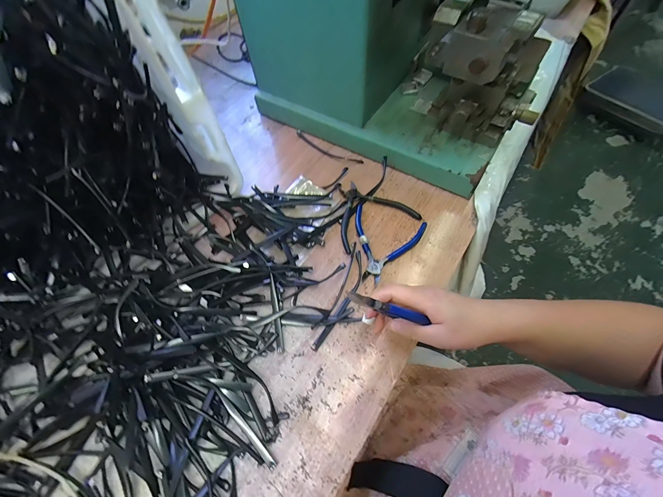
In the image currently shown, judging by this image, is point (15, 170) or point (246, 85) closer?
point (15, 170)

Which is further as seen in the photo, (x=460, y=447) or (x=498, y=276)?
(x=498, y=276)

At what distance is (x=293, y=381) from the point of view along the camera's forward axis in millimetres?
331

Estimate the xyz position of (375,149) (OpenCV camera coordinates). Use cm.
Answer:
(7.1, -16.0, 47.0)

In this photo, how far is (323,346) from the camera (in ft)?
1.14

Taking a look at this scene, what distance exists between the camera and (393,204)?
43.9 centimetres

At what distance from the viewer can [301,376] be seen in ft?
1.09

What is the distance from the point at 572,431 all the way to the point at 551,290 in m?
1.16

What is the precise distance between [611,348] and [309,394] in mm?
313

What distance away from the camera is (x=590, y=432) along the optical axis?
7.90 inches

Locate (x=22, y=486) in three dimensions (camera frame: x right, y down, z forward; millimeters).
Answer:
(-309, 238, 291)

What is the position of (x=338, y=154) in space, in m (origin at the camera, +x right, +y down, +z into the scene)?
(0.012, -0.165, 0.509)

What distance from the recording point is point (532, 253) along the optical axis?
121.7 centimetres

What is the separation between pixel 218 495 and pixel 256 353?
0.13 metres

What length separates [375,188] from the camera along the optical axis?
461mm

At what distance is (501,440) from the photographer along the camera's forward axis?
0.771ft

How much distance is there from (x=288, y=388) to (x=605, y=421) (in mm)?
271

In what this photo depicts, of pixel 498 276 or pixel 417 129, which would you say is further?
pixel 498 276

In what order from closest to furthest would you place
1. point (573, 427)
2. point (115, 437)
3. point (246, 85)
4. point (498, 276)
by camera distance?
point (573, 427), point (115, 437), point (246, 85), point (498, 276)

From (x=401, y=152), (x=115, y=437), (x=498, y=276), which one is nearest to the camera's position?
(x=115, y=437)

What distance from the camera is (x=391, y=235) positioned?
421mm

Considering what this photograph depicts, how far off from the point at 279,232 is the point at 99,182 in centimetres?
21.2

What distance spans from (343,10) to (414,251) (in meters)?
0.31
